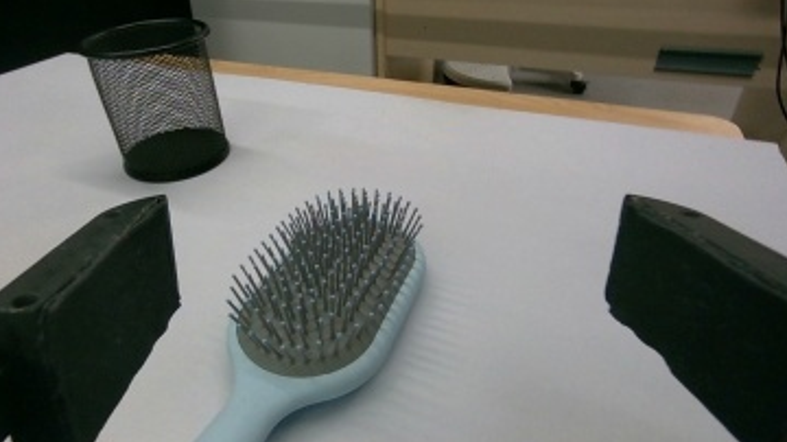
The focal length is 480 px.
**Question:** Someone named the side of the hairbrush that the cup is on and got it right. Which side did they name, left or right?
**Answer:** left

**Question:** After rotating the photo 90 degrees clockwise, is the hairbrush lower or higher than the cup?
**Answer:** lower

